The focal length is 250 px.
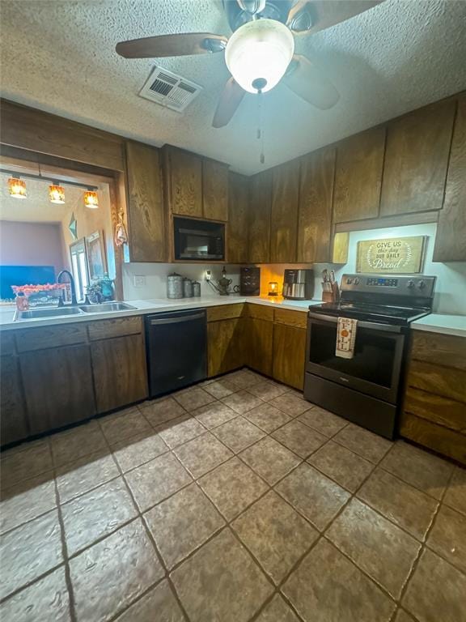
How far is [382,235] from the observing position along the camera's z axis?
2301 mm

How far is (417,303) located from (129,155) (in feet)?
9.34

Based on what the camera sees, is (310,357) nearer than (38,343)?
No

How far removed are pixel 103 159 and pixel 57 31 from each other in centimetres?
101

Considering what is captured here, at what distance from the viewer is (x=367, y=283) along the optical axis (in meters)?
2.33

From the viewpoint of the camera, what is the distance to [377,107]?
1.79 m

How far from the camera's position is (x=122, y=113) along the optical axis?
73.4 inches

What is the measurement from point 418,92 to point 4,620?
11.1 feet

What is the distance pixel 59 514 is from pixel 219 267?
9.10 feet

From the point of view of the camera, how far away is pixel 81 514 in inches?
51.8

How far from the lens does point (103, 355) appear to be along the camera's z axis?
2084 millimetres

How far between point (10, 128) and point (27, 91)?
0.31m

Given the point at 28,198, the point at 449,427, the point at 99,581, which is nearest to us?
the point at 99,581

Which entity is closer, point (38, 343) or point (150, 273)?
point (38, 343)

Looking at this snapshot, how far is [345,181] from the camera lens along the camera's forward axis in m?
2.25

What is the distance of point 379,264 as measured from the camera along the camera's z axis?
233 centimetres

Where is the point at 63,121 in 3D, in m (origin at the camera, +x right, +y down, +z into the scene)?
(-1.34, -1.49, 1.95)

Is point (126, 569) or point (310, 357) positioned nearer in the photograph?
point (126, 569)

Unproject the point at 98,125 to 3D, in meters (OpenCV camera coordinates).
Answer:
(-1.11, -1.53, 2.04)

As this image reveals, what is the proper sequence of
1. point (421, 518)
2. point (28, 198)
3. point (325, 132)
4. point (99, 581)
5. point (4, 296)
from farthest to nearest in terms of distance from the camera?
1. point (28, 198)
2. point (4, 296)
3. point (325, 132)
4. point (421, 518)
5. point (99, 581)

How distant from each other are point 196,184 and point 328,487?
283cm

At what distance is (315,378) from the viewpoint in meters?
2.31

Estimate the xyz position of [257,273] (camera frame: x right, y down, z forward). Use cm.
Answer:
(32, -49, 325)
